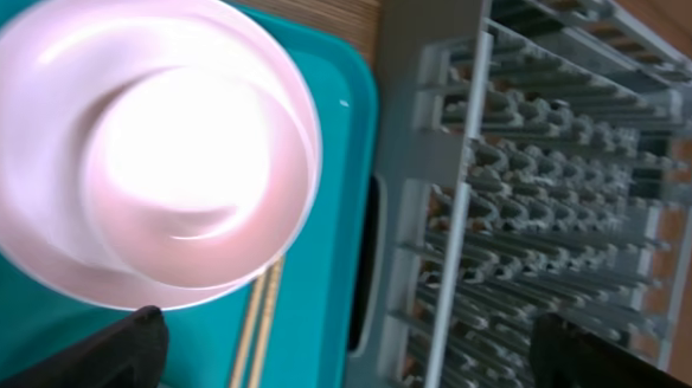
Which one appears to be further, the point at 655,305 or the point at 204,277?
the point at 655,305

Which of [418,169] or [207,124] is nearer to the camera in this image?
[207,124]

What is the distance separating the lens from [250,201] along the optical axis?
0.27m

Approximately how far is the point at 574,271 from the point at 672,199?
19.3 cm

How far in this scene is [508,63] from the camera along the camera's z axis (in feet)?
1.11

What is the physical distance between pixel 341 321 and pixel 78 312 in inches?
7.20

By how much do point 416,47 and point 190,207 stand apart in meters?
0.19

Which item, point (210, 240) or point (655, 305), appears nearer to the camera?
point (210, 240)

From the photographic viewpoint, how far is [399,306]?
0.947ft

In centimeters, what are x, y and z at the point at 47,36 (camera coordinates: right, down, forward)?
(-14.7, -7.8, 18.9)

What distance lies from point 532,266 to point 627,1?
40.9cm

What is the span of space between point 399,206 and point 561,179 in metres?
0.28

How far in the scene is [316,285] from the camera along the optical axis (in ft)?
1.03

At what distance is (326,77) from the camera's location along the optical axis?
291 mm

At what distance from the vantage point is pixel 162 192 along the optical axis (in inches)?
9.19

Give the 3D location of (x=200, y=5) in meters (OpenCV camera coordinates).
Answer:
(-0.083, -0.108, 0.220)

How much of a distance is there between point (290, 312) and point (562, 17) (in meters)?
0.34

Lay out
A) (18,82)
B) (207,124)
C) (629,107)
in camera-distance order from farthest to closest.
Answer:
(629,107)
(207,124)
(18,82)

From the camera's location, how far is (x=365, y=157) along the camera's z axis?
0.30 metres

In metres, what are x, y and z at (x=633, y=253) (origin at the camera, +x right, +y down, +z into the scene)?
(0.410, 0.085, 0.539)

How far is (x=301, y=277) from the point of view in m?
0.30

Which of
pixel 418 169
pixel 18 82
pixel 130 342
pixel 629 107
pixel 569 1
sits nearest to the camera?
pixel 130 342

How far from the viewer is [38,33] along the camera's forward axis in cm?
18.5
